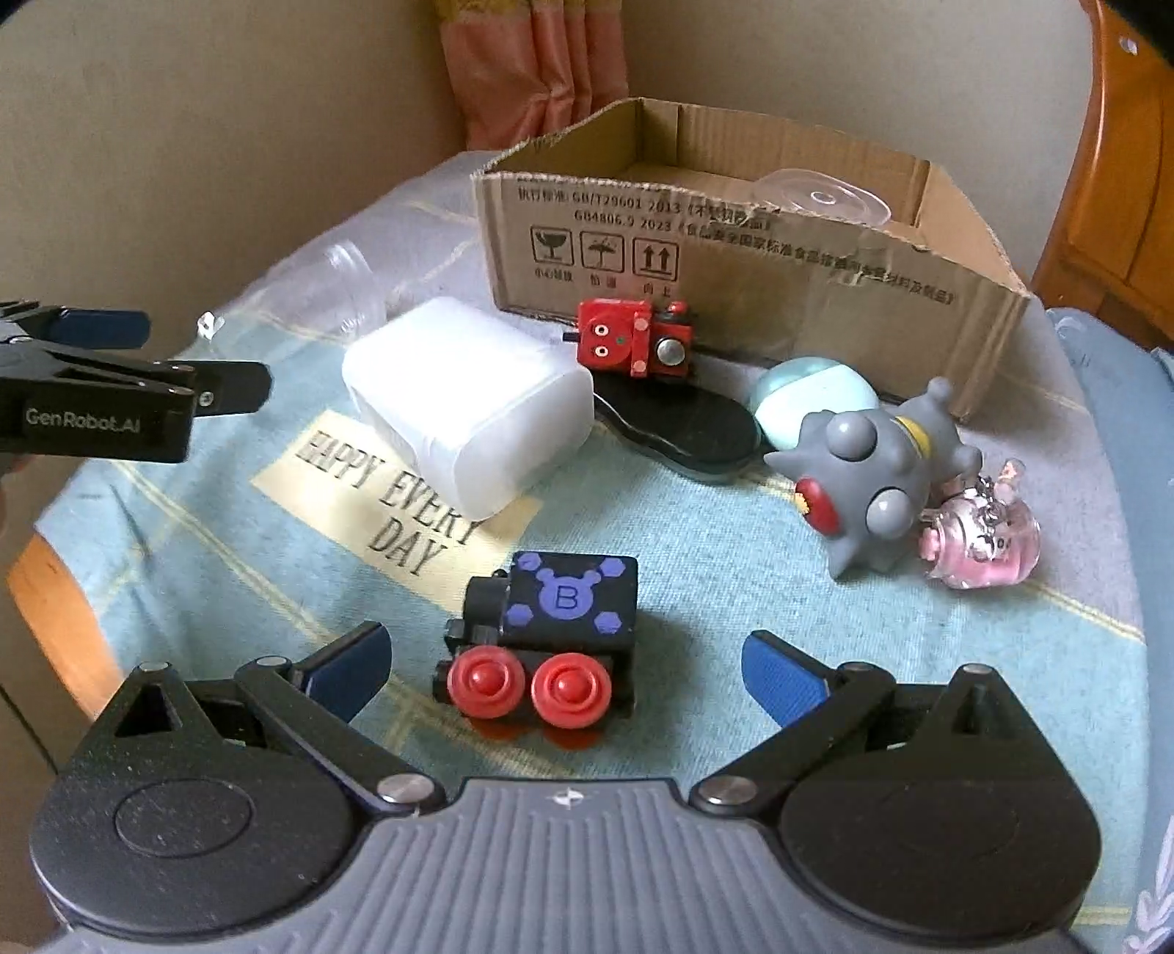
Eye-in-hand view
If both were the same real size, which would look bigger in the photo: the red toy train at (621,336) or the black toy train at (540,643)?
the black toy train
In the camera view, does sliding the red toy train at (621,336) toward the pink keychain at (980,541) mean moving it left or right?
right
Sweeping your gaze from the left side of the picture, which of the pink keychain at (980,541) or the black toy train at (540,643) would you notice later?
the pink keychain
